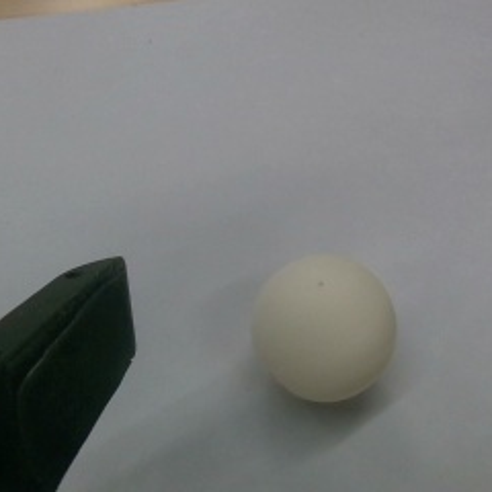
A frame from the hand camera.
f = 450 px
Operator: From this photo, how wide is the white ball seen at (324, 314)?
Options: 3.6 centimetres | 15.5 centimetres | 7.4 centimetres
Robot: 3.6 centimetres
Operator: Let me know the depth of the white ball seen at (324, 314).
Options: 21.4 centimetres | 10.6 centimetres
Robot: 10.6 centimetres
